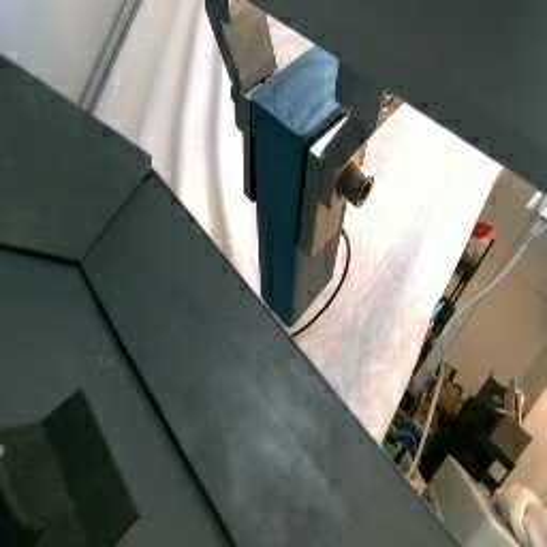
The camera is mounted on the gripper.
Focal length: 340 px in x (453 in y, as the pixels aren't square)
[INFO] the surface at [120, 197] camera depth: 641 millimeters
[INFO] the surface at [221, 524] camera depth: 393 millimeters
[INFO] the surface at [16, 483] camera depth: 272 millimeters
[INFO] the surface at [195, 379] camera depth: 473 millimeters
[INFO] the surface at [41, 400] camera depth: 347 millimeters
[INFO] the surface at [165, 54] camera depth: 883 millimeters
